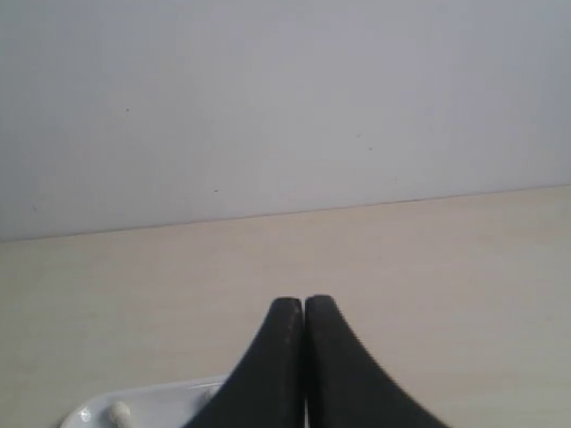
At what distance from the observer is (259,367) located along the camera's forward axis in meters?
0.087

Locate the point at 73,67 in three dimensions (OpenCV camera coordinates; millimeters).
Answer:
(-253, -176, 635)

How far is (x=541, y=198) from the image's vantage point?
698mm

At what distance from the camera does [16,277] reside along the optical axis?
0.660 metres

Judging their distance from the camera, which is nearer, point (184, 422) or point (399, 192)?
point (184, 422)

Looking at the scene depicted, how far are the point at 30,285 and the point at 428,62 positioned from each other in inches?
21.46

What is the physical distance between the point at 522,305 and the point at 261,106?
372 millimetres

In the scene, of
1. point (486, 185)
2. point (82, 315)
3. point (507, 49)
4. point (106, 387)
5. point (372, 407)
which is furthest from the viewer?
point (486, 185)

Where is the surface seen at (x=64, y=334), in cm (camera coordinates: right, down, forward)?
(-21.7, 11.8, 53.6)

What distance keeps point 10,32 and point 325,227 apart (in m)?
0.441

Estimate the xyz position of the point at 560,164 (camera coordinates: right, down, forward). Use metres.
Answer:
(0.371, -0.067, 0.710)

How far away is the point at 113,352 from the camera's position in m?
0.500

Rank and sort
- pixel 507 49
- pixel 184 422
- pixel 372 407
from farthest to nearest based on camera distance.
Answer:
pixel 507 49, pixel 184 422, pixel 372 407

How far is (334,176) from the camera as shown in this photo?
2.331ft

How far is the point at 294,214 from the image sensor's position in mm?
740

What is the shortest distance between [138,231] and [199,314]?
24.9 cm

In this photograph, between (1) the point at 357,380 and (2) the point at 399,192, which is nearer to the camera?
(1) the point at 357,380

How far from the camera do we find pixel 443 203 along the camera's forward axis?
720 millimetres

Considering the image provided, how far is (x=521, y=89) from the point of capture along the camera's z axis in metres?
0.657

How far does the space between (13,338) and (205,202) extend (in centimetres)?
28.1

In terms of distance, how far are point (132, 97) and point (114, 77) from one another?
0.099 feet

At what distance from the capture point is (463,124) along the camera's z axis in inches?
26.71

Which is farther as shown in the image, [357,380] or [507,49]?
[507,49]
